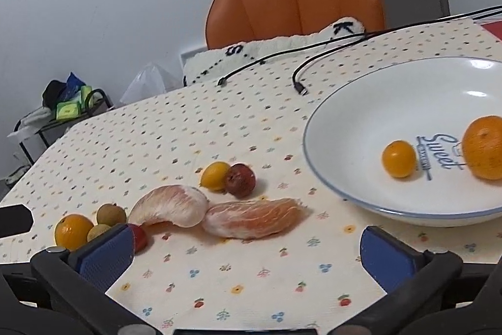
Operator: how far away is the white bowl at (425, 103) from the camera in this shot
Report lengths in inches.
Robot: Roughly 11.9 in from the viewpoint.
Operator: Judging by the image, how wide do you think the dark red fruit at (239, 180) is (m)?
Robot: Just about 0.024 m.
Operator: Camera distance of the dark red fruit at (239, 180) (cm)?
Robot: About 28.8 cm.
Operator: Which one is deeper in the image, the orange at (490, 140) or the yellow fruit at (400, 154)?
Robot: The yellow fruit is more distant.
